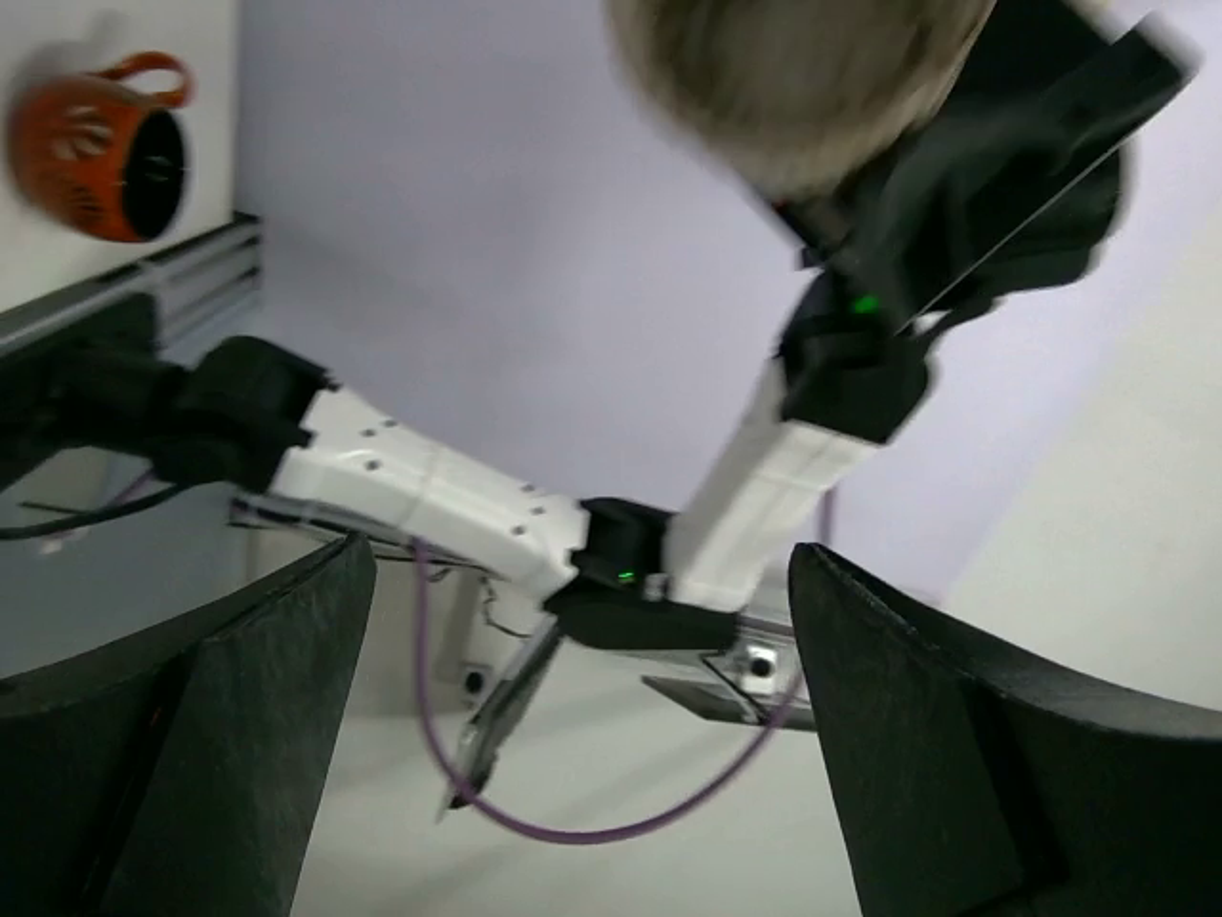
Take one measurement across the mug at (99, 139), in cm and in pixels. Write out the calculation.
Actual span ≈ 8.5 cm
Endpoints: (99, 71), (99, 239)
Span in the image = 239 − 71 = 168 px
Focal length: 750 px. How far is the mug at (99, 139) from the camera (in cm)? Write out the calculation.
Distance from the camera = focal length × actual span ÷ span in the image = 750 × 8.5 ÷ 168 = 37.9 cm
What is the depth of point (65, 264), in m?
0.439
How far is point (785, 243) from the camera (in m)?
0.702
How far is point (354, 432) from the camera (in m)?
0.441
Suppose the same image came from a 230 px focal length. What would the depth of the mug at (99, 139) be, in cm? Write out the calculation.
Distance from the camera = focal length × actual span ÷ span in the image = 230 × 8.5 ÷ 168 = 11.6 cm
